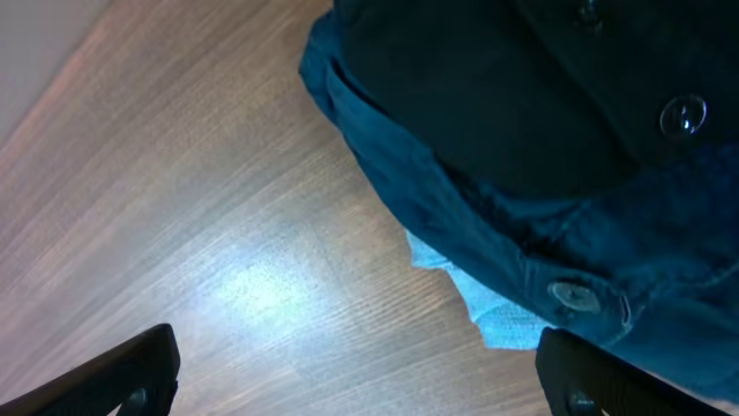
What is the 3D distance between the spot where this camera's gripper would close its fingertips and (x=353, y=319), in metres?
0.196

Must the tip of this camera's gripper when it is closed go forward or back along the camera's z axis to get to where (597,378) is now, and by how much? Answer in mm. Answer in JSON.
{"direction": "back", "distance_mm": 22}

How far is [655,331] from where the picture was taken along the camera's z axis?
147 millimetres

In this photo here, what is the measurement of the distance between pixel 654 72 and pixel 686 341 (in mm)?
110

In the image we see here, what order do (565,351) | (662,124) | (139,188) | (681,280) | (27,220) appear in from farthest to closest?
(27,220) > (139,188) > (681,280) > (662,124) > (565,351)

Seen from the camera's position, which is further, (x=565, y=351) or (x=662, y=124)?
(x=662, y=124)

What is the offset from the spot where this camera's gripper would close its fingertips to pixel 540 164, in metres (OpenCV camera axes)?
(0.060, -0.049, 0.033)

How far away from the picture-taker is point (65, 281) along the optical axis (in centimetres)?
40.8

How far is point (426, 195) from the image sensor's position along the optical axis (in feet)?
0.577

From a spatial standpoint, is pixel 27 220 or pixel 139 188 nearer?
pixel 139 188

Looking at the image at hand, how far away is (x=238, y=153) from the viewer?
0.311 m

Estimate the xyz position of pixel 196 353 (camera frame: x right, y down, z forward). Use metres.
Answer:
(-0.156, 0.135, 0.344)

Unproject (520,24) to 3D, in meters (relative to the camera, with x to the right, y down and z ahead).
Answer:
(0.049, -0.058, 0.118)

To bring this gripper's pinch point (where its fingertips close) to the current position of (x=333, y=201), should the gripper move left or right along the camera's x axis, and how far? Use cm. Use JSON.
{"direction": "left", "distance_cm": 2.4}

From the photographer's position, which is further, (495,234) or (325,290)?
(325,290)

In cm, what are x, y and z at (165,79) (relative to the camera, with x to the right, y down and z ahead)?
(-17.9, -11.4, 33.3)

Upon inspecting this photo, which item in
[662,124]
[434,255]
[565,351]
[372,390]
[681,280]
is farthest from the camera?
[372,390]

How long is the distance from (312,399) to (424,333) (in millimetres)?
115

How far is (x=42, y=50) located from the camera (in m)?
0.366

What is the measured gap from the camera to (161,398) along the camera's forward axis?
8.6 cm

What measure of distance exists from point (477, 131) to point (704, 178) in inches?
2.80

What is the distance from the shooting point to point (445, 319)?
0.259 meters

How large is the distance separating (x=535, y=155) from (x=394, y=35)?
0.070 m

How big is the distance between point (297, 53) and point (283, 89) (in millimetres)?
29

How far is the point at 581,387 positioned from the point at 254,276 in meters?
0.275

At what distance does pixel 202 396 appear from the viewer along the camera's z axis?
34.6 centimetres

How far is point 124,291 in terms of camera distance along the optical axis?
0.375 m
